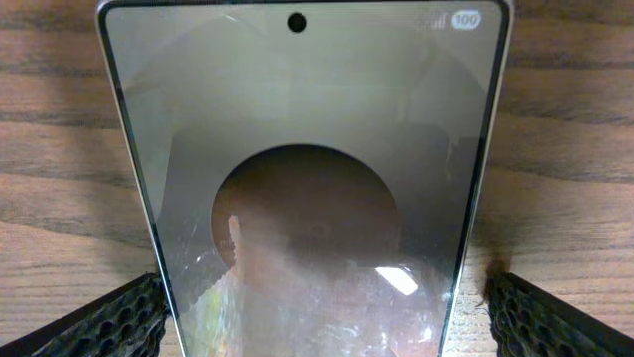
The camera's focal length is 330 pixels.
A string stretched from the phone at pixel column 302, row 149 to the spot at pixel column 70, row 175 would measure 6.2cm.
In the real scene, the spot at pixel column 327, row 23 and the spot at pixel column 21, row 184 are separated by 9.0cm, point to point.
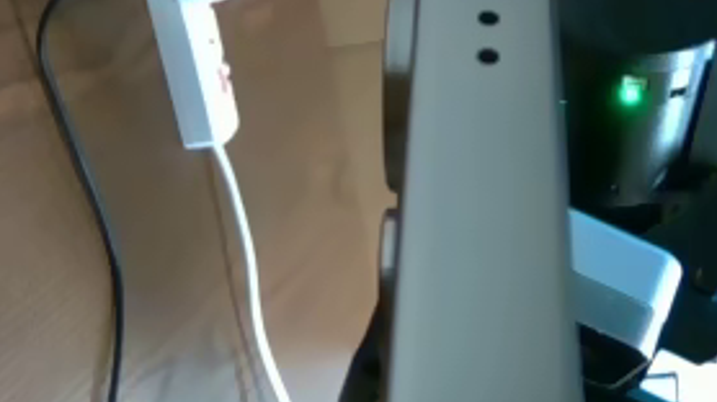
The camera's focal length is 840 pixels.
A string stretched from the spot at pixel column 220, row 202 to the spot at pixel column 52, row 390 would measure 24.8cm.
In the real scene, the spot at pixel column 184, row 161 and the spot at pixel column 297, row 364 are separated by 25.6cm, point to point.
